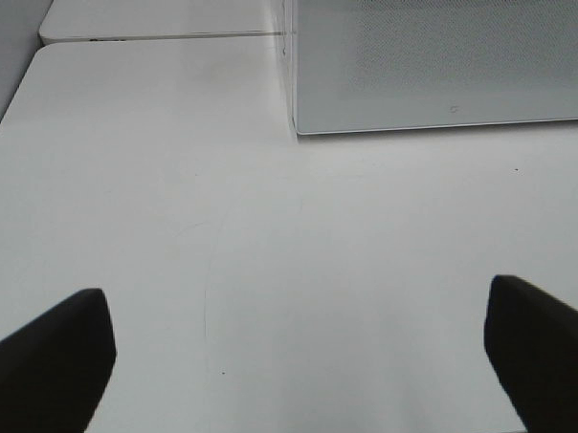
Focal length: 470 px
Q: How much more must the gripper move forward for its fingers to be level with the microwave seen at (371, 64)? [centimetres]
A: 38.8 cm.
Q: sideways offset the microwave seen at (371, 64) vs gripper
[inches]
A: Right: 3.0 in.
